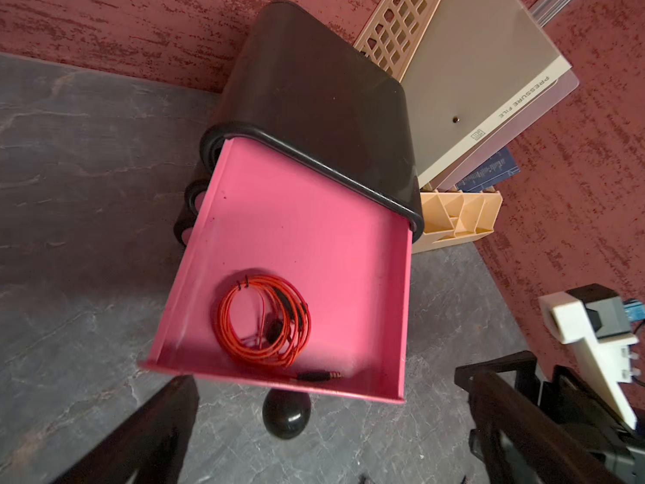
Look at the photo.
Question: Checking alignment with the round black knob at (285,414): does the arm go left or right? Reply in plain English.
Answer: To bring the tool in line with the round black knob at (285,414), nudge it left.

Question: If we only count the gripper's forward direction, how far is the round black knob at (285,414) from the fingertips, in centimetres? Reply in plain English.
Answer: Projected onto the approach axis, the distance from the fingertips to the round black knob at (285,414) comes to 4.5 cm.

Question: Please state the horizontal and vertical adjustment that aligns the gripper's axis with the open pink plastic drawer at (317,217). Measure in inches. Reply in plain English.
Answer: To center the open pink plastic drawer at (317,217) on the tool axis, the gripper moves 0.6 in left and 0.9 in down.

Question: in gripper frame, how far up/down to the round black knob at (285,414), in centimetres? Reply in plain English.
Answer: The up/down move of the end effector in its own frame that lines it up with the round black knob at (285,414) is 8.6 cm down.

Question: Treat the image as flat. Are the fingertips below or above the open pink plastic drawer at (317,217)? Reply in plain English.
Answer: In the image, the fingertips are below the open pink plastic drawer at (317,217).

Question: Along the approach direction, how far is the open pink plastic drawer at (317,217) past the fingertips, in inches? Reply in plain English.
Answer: To be level with the open pink plastic drawer at (317,217), the gripper must still advance 6.5 in.

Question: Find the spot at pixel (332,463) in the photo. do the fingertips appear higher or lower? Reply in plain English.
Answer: The fingertips are higher in the photo.

